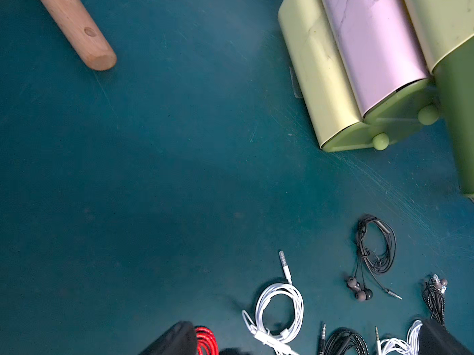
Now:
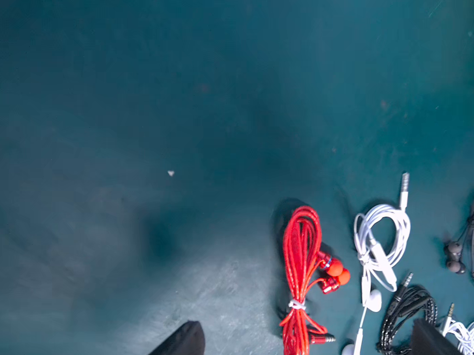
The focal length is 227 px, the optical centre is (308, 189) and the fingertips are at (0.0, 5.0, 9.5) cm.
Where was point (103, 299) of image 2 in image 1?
out of view
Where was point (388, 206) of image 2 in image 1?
[273, 286]
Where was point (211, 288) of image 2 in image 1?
out of view
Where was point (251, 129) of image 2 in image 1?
[120, 297]
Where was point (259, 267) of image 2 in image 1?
out of view
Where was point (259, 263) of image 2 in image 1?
out of view
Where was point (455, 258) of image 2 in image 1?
[358, 289]
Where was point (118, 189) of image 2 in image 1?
out of view
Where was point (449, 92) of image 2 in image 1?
[292, 176]
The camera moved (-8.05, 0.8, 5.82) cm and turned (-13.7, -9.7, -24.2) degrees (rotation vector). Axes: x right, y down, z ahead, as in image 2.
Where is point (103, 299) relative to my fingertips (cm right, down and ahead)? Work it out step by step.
Match in image 1: out of view, so can't triangulate
Depth by eye: about 10.9 cm
Right of the camera: about -9.9 cm
Down from the camera: about 4.9 cm
From the fingertips = (right, down, depth) - fingertips = (-9.9, 4.9, 10.9) - (0.0, 5.0, 9.5) = (-9.9, -0.1, 1.4) cm
Between the fingers? no
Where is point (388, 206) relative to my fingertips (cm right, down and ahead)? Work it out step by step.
Match in image 1: (273, 286)
Lens distortion: small
With the camera's turn undone = (273, 286) rotated by (13.7, 9.7, 24.2) degrees = (289, 214)
Disparity in x = 289 - 388 = -99 px
Pixels from centre = 289 - 308 = -19 px
Depth = (focal length * move right - pixels from centre * move ahead) / disparity = (227 * (-8.05) - (-19) * 5.82) / (-99) = (-1827.35 - (-110.58)) / (-99) = -1716.77 / (-99) = 17.3 cm
Right of the camera = (x - centre x) * depth / focal length = (388 - 308) * 17.3 / 227 = 6.1 cm
Down from the camera = (y - centre y) * depth / focal length = (206 - 189) * 17.3 / 227 = 1.3 cm
From the fingertips = (right, down, depth) - fingertips = (6.1, 1.3, 17.3) - (0.0, 5.0, 9.5) = (6.1, -3.7, 7.8) cm
Between the fingers? no
